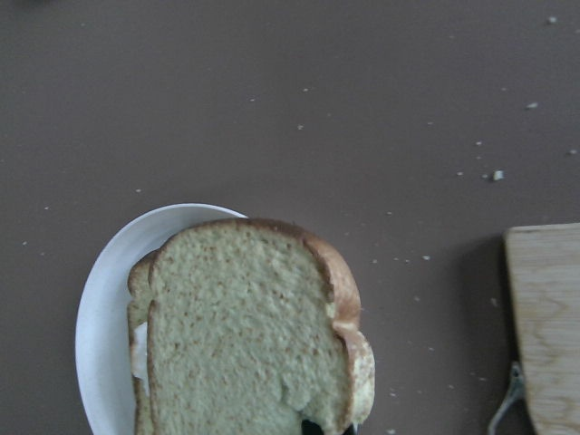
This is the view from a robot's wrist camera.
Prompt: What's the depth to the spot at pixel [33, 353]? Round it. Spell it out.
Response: thirty-seven centimetres

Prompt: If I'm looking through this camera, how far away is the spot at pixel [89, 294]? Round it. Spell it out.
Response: twenty-eight centimetres

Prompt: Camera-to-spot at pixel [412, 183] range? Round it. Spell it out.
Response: twenty-two centimetres

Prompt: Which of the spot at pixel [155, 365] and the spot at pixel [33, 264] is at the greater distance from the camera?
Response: the spot at pixel [33, 264]

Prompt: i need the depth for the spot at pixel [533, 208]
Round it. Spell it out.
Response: twenty centimetres

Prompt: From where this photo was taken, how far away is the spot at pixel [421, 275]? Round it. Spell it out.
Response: twenty-two centimetres

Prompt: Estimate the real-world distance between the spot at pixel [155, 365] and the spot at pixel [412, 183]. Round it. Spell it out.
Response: seventeen centimetres

